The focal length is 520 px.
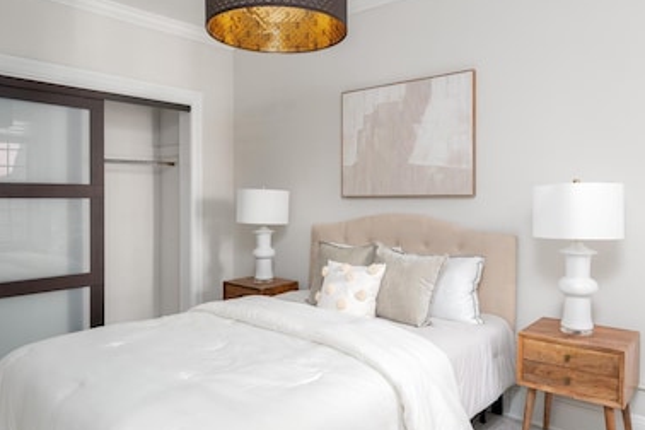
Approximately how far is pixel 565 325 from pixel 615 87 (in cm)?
125

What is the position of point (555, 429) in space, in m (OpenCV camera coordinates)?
(1.31, 1.20, 2.90)

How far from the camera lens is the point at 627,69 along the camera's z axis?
260 cm

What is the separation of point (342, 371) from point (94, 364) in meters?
0.94

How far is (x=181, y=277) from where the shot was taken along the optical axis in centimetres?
456

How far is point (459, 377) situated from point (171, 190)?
3290mm

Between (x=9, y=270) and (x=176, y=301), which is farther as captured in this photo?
(x=176, y=301)

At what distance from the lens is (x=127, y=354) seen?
212 centimetres

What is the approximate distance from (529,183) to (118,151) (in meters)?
3.45

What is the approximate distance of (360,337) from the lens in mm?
2214

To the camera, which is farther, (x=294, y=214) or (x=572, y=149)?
(x=294, y=214)

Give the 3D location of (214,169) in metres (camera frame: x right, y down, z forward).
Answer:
(-0.94, -0.40, 4.55)

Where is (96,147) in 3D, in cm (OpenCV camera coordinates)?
(-166, -50, 387)

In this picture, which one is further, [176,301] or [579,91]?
[176,301]

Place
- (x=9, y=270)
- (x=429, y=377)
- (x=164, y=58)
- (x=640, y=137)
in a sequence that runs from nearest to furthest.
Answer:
(x=429, y=377), (x=640, y=137), (x=9, y=270), (x=164, y=58)

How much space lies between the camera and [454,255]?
3157 millimetres

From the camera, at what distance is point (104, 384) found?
1.80m

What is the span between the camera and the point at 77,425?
162 cm

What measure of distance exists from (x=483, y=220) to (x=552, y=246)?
1.41ft

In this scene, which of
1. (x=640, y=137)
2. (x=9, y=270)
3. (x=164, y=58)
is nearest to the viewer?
(x=640, y=137)

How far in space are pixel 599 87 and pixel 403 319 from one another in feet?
5.27

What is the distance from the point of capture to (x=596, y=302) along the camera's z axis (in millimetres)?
2751

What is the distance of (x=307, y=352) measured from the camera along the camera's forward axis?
2.16 m
